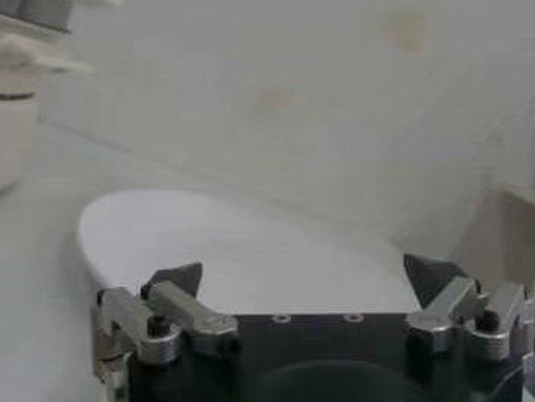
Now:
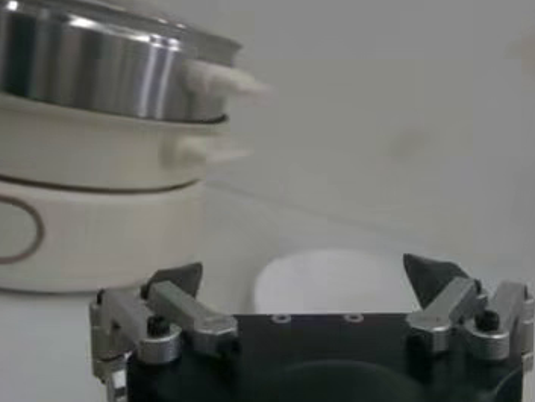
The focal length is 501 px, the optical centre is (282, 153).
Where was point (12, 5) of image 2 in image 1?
out of view
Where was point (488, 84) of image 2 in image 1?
[352, 51]
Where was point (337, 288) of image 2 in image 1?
[183, 227]
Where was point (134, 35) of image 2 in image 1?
out of view
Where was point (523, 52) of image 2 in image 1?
[386, 25]
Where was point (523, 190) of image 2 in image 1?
[375, 156]
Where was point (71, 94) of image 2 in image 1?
out of view
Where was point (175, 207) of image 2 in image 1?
[0, 118]
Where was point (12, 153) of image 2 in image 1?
out of view
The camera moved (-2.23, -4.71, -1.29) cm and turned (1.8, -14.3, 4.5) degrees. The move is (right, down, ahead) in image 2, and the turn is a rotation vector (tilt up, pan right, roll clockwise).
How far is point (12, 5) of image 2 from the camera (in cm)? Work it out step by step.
Same point in image 1: out of view, so can't triangulate
Estimated depth ~ 32.1 cm
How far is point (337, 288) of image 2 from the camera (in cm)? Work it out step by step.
Same point in image 1: (183, 227)
Lens distortion: small
Corrected for the turn = (183, 227) rotated by (-1.8, 14.3, -4.5) degrees = (316, 244)
Disparity in y = 244 - 288 = -44 px
Pixels from centre = 244 - 153 = 91 px
Depth = (focal length * move down - pixels from centre * move ahead) / disparity = (501 * (-4.71) - 91 * (-1.29)) / (-44) = (-2359.71 - (-117.39)) / (-44) = -2242.32 / (-44) = 51.0 cm
